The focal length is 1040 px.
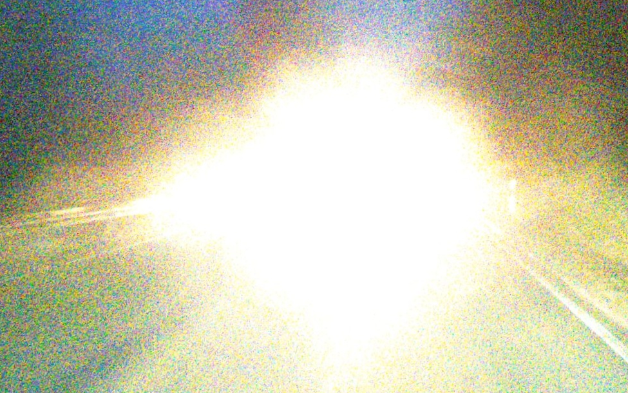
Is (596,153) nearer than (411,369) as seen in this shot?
No

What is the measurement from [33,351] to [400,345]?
2.94m

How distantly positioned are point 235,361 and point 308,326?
6.77ft

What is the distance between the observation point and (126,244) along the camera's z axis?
65.5ft

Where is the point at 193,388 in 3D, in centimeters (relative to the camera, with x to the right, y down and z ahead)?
(-80, 123, 717)

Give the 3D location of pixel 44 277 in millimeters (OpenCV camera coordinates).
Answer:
(-3698, 1058, 14854)

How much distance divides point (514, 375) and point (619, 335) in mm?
2016

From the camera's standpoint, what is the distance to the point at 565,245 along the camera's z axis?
17.3 meters

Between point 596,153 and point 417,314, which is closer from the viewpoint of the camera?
point 417,314

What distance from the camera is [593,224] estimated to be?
781 inches

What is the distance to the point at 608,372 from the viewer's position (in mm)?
7557

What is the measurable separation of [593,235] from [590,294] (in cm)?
802

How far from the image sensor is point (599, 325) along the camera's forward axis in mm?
9765

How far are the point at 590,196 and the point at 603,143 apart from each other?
15129 millimetres

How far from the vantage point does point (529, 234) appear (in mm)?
19515

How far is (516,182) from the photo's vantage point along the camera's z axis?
27.7 m

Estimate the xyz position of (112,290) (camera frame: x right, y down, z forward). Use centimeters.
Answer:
(-239, 107, 1274)

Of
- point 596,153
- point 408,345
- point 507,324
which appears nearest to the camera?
point 408,345

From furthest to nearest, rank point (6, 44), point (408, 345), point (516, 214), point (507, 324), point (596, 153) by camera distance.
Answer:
point (596, 153) → point (516, 214) → point (6, 44) → point (507, 324) → point (408, 345)

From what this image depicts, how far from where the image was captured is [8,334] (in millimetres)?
9542

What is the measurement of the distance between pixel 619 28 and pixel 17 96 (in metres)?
15.5

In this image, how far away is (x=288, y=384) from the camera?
7180 mm

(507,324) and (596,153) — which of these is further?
(596,153)
